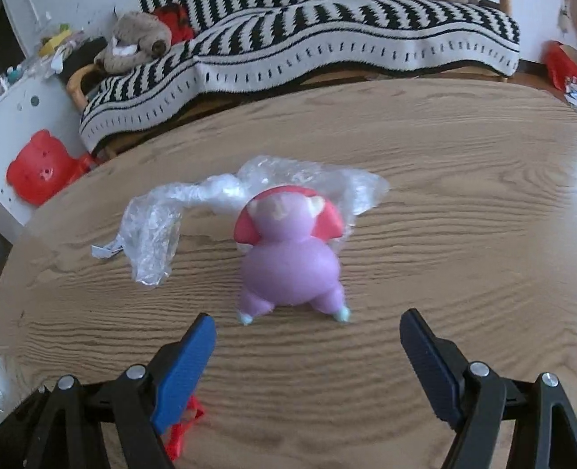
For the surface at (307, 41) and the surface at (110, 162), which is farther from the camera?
The surface at (307, 41)
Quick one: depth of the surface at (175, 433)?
Around 128 mm
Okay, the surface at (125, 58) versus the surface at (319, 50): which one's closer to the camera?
The surface at (319, 50)
